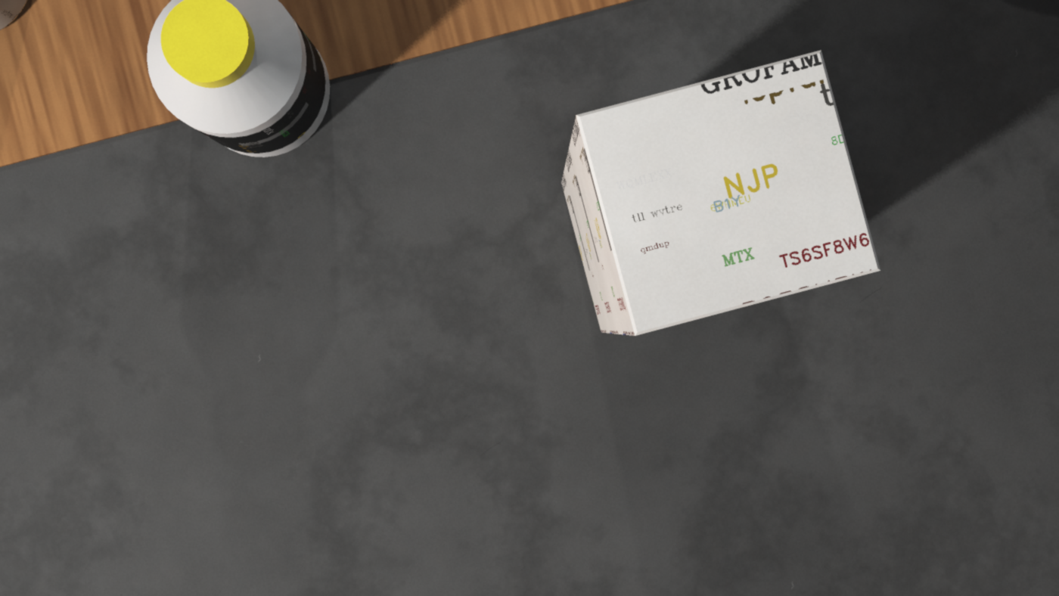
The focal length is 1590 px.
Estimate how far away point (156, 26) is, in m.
0.576
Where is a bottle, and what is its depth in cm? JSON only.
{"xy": [239, 73], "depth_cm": 55.1}
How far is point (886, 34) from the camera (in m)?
0.662
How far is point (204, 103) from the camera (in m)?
0.565
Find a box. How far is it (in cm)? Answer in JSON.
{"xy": [715, 197], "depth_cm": 44.7}
